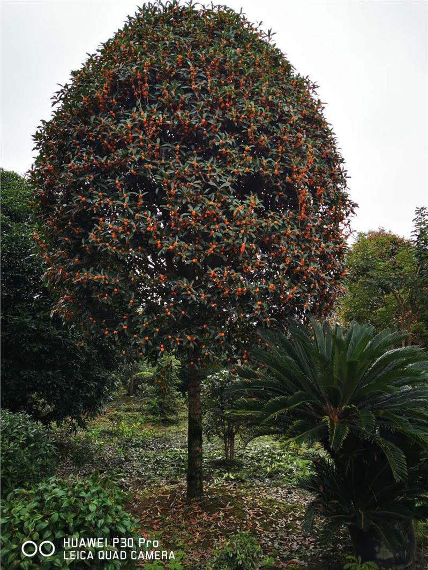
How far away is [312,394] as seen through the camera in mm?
3467

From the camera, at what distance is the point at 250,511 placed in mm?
4586

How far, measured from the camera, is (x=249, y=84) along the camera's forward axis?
4.54 meters

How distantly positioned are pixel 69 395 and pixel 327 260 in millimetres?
4486

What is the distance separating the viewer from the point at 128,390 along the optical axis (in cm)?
1566

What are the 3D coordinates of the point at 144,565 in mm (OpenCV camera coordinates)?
(-538, 2186, 3170)

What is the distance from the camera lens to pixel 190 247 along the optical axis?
389 cm

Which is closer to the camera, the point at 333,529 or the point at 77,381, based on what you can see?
the point at 333,529

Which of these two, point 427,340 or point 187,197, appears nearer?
point 187,197

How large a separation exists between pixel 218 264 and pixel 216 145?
4.20ft

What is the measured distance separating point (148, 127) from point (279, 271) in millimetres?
1994

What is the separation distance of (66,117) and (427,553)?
18.6 feet

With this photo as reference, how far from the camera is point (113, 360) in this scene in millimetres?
7090

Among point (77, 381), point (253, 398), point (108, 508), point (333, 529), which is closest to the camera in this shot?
point (108, 508)

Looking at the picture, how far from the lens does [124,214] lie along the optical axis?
408 centimetres

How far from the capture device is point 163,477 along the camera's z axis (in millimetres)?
6070

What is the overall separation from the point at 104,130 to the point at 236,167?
1.44 meters

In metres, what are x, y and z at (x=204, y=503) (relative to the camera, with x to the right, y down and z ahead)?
(-0.11, 2.53, 4.70)

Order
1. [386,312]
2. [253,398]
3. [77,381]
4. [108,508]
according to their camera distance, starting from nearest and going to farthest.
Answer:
1. [108,508]
2. [253,398]
3. [77,381]
4. [386,312]

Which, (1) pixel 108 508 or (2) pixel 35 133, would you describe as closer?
(1) pixel 108 508

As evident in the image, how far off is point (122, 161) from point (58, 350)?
353 centimetres

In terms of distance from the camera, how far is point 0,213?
277 inches

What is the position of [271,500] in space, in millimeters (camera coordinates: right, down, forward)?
(705, 2636, 4969)
